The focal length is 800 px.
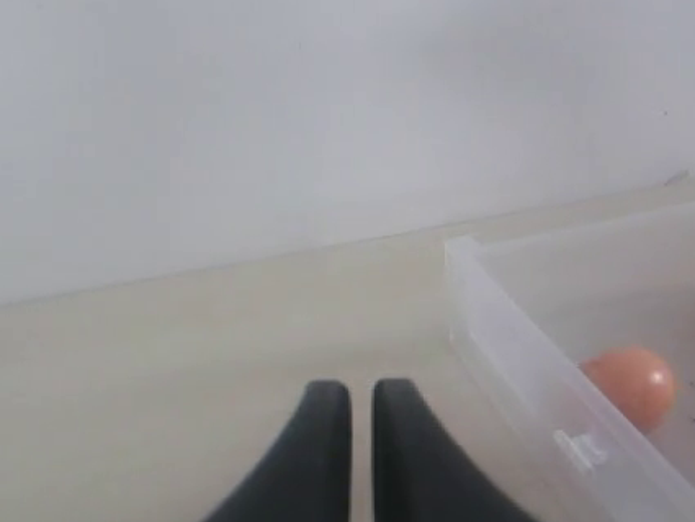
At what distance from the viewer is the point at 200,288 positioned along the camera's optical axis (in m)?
0.651

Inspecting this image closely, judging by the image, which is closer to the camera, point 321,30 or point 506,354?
point 506,354

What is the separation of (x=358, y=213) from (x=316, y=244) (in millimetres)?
45

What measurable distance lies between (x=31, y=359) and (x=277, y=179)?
224mm

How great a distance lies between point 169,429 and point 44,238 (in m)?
0.227

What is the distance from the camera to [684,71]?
26.16 inches

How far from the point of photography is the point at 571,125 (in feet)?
2.194

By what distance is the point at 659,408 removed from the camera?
16.20 inches

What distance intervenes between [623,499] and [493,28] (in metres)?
0.392

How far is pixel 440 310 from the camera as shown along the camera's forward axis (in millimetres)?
566

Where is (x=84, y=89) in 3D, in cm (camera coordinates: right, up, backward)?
(-18.8, 12.3, -58.1)

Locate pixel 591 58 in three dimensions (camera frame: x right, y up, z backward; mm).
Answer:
(196, 163, -644)

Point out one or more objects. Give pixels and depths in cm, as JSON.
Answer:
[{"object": "box wall", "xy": [530, 370], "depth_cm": 42.6}]

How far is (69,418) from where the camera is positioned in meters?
0.508

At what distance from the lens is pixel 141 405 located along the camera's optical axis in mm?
511

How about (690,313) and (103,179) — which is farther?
(103,179)

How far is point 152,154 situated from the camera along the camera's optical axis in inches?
24.14

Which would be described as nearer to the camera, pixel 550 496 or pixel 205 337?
pixel 550 496
